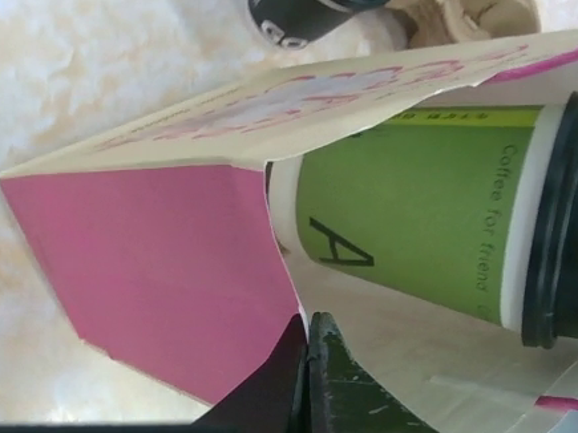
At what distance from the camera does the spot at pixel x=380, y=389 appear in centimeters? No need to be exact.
9 cm.
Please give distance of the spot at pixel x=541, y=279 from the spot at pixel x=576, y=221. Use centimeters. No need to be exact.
2 cm.
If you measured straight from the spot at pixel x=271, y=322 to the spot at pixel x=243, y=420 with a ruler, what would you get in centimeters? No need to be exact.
8 cm.
